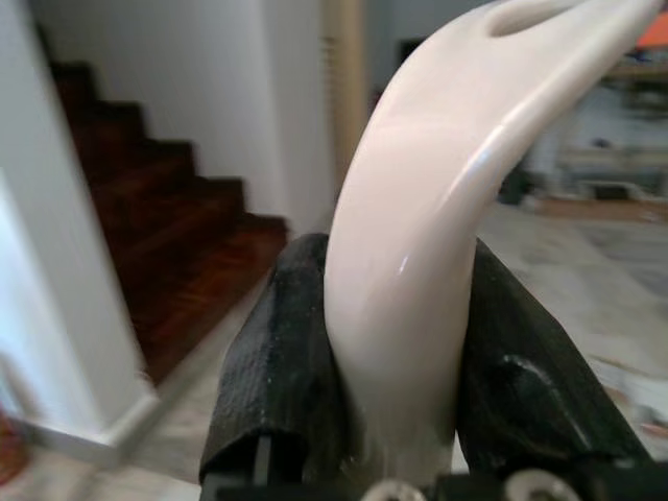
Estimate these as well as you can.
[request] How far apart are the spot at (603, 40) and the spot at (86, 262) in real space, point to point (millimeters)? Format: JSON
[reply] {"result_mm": 947}
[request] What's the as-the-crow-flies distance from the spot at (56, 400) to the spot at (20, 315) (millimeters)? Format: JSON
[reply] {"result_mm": 205}
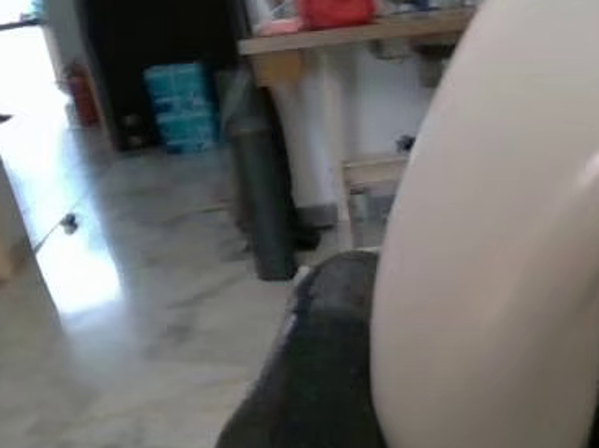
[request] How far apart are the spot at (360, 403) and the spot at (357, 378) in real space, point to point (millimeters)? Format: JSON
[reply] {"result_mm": 3}
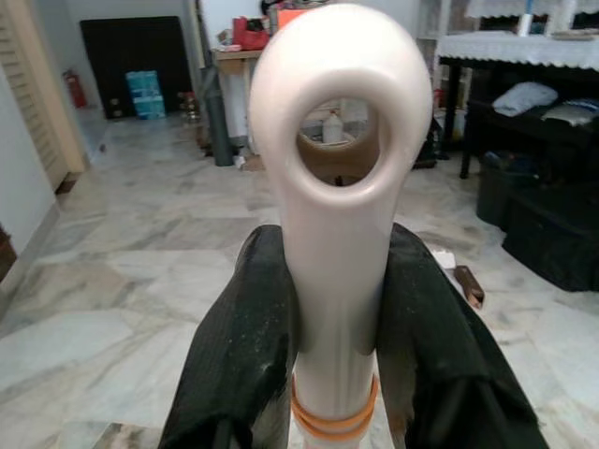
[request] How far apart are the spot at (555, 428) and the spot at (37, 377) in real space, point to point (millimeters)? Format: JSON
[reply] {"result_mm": 1250}
